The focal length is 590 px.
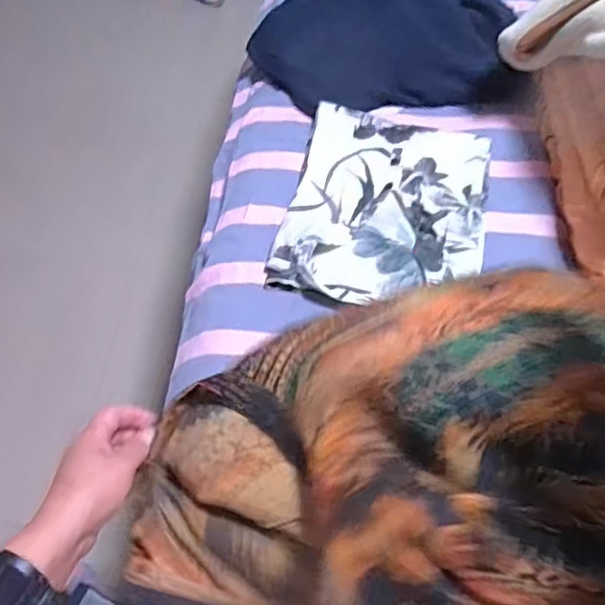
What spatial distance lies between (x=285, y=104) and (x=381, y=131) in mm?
169

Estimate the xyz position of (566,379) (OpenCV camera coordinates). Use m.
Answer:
(0.179, 0.052, 0.400)

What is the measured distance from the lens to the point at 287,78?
2.862ft

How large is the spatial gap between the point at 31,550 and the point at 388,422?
249 millimetres

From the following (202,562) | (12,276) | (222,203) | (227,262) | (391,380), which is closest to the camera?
(391,380)

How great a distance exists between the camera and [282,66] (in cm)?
87.6

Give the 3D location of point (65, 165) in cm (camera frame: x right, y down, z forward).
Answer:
(-79.8, -46.0, 199.4)

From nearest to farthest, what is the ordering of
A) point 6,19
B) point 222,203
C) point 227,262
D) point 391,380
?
point 391,380 < point 227,262 < point 222,203 < point 6,19

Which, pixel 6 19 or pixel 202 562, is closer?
pixel 202 562

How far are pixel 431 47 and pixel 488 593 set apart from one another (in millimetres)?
764

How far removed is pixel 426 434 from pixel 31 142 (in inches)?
75.93

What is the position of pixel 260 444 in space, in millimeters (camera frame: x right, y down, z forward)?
(-32, 109, 452)

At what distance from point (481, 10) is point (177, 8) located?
43.40 inches

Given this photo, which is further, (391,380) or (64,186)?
(64,186)

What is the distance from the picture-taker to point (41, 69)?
6.513 ft

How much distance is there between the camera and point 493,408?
0.395 m

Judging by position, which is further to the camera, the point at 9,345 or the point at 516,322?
the point at 9,345

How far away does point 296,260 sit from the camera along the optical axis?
2.259ft

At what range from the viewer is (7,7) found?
5.924 feet

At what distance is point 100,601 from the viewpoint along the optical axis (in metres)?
0.379

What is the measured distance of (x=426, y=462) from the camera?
40.9 centimetres

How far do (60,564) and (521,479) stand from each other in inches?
12.24

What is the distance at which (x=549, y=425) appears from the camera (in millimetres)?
387
